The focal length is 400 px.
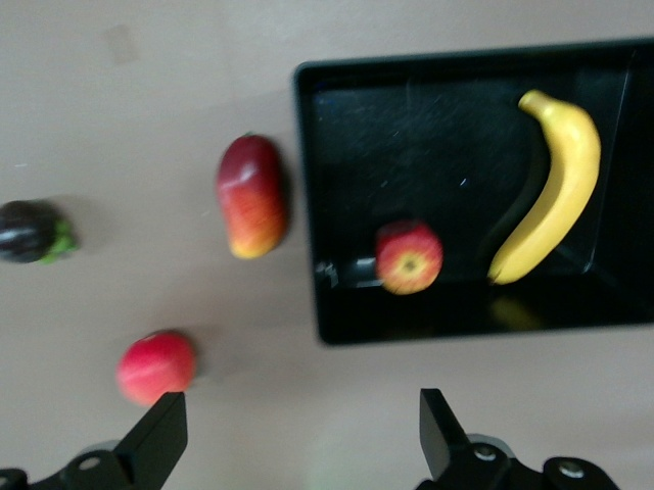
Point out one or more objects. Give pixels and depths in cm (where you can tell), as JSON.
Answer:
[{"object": "apple", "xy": [409, 257], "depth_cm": 37.0}, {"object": "round red fruit", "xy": [156, 368], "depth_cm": 42.4}, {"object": "tray", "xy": [312, 204]}, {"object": "dark purple fruit", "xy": [32, 232], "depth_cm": 38.0}, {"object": "banana", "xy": [557, 199], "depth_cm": 37.7}]

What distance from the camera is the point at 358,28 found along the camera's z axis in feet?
1.170

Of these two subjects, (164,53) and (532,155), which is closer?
(164,53)

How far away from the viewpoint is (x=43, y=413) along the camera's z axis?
521 millimetres

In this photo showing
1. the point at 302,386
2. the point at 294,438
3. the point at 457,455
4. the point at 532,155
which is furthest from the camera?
the point at 294,438

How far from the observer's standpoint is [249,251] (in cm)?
39.0

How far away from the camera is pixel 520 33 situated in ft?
1.173

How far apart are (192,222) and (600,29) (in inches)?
17.03

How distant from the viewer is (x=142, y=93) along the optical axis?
14.74 inches

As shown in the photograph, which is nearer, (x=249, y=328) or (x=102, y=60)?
(x=102, y=60)

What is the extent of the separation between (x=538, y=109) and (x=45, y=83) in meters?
0.463

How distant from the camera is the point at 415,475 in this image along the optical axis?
0.567 metres

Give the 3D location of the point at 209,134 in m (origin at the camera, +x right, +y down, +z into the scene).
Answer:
(-0.119, -0.114, 0.389)

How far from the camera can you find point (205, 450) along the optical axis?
547mm

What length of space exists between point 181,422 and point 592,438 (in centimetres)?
60.9

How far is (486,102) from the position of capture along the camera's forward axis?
0.380 m

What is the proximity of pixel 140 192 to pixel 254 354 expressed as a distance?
230mm

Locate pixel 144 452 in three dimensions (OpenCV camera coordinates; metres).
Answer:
(-0.055, 0.061, 0.117)
